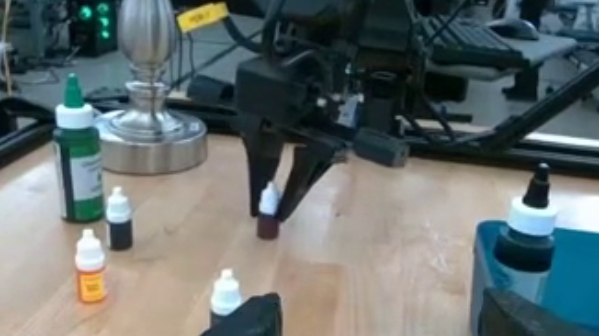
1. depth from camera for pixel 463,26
roughly 113 centimeters
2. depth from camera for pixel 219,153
roughly 68 centimeters
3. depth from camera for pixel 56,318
roughly 38 centimeters
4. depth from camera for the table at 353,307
roughly 41 centimeters
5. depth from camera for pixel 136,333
roughly 37 centimeters
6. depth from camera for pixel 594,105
roughly 384 centimeters
